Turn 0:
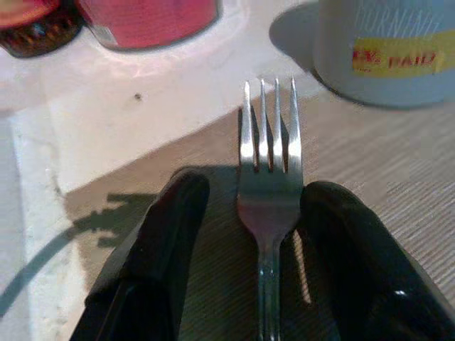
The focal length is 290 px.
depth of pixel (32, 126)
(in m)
0.164 m
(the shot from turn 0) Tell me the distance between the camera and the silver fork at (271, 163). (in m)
0.123 m
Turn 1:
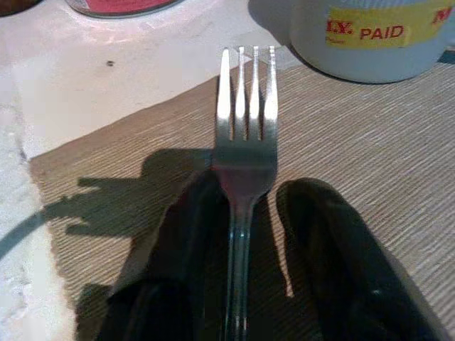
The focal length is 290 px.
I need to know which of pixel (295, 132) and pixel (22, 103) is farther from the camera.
Pixel (22, 103)
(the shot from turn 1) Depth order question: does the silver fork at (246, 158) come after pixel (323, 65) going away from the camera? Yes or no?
No
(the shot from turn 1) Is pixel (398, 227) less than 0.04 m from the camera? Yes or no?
No
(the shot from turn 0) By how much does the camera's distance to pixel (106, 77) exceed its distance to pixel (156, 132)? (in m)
0.040 m
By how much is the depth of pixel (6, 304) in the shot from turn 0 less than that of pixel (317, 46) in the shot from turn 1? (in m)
0.032 m
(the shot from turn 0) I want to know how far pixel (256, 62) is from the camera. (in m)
0.173 m
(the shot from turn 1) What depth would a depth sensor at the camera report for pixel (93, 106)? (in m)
0.142 m
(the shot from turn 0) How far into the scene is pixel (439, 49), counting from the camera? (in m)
0.105 m
